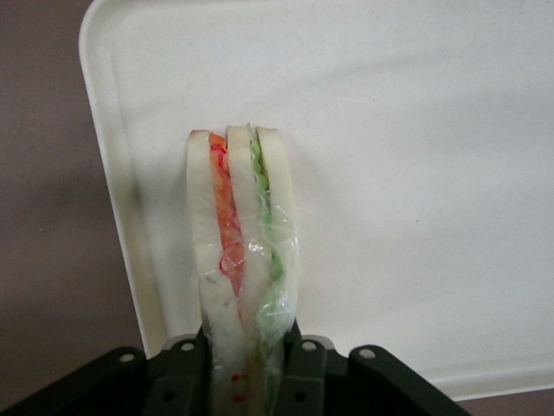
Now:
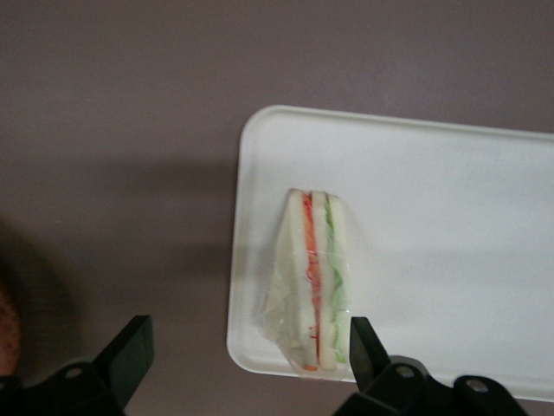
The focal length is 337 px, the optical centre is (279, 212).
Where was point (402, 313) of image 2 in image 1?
[412, 292]
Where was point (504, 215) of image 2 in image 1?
[541, 105]
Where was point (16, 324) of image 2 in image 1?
out of view
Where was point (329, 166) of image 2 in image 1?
[247, 80]
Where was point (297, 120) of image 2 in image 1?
[173, 8]
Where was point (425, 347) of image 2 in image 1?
[456, 333]
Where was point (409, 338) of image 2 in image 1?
[430, 326]
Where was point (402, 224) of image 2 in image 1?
[386, 152]
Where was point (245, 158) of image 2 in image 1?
[102, 93]
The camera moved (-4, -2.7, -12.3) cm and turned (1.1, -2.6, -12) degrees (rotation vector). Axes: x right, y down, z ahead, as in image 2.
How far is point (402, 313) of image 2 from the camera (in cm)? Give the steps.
In image 1: (412, 292)
Lens distortion: small
Without the rotation = (412, 292) rotated by (-1.1, 2.6, 12) degrees = (410, 329)
Shift in y = 329 − 313 = 16 px
Pixels from centre = 329 − 212 = 117 px
Depth = (focal length × move down − pixels from centre × move ahead) ÷ shift = (337 × (-2.7) − 117 × (-12.3)) ÷ 16 = (-909.9 − (-1439.1)) ÷ 16 = 529.2 ÷ 16 = 33.1 cm
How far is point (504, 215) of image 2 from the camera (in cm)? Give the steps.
In image 1: (541, 105)
Lens distortion: small
Without the rotation = (541, 105) rotated by (-1.1, 2.6, 12) degrees = (582, 168)
Shift in x = 582 − 504 = 78 px
Pixels from centre = 582 − 279 = 303 px
Depth = (focal length × move right − pixels from centre × move ahead) ÷ shift = (337 × (-4) − 303 × (-12.3)) ÷ 78 = (-1348 − (-3726.9)) ÷ 78 = 2378.9 ÷ 78 = 30.5 cm
